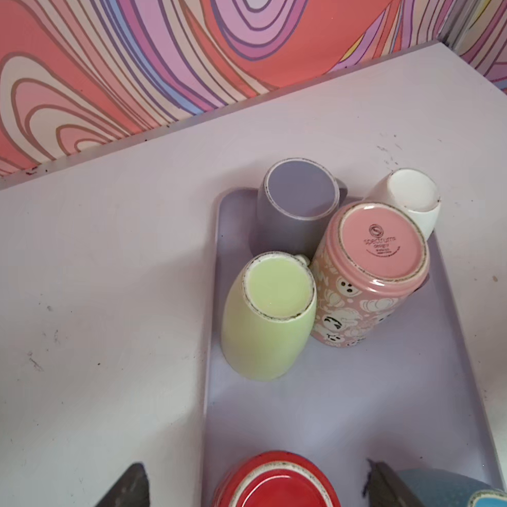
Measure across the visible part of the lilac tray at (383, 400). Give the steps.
True size ≈ 27.3 cm
Edges: (205, 394), (483, 409)
Apparent size = √((483 - 205)² + (409 - 394)²) = 278 px
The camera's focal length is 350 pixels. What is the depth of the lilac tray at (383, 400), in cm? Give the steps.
Distance from the camera = focal length × true size / apparent size = 350 × 27.3 / 278 = 34.4 cm
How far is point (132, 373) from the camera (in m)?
0.323
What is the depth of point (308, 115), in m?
0.518
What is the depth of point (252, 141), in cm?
48.0
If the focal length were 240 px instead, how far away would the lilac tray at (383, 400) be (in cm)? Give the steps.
Distance from the camera = focal length × true size / apparent size = 240 × 27.3 / 278 = 23.6 cm
